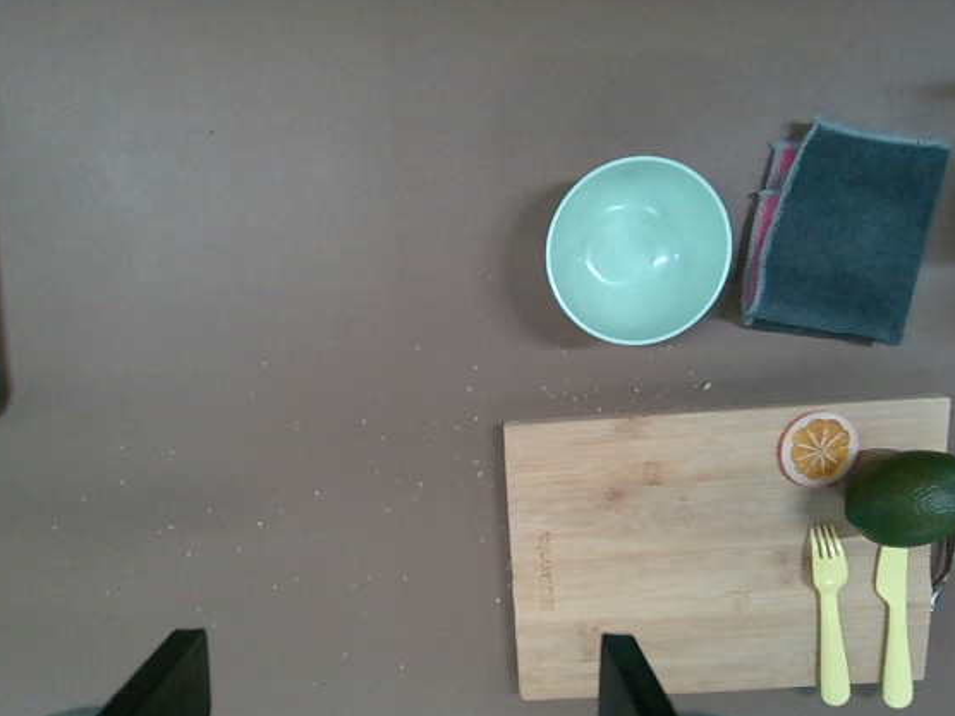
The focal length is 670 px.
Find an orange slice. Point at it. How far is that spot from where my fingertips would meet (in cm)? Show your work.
Where the fingertips would meet: pixel (410, 650), depth ~ 16.4 cm
Orange slice: pixel (818, 447), depth ~ 48.9 cm
Ahead = object depth - fingertip depth = 48.9 - 16.4 = 32.5 cm
Right of the fingertips ~ 28.0 cm
Down from the fingertips ~ -3.1 cm
Straight-line distance = sqrt(ahead**2 + right**2 + down**2) = sqrt(32.5**2 + 28.0**2 + (-3.1)**2) = 43.0 cm
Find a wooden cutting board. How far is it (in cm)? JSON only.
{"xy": [662, 524], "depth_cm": 50.9}
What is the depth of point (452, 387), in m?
0.51
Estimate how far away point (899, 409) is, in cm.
48.6
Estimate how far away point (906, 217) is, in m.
0.45
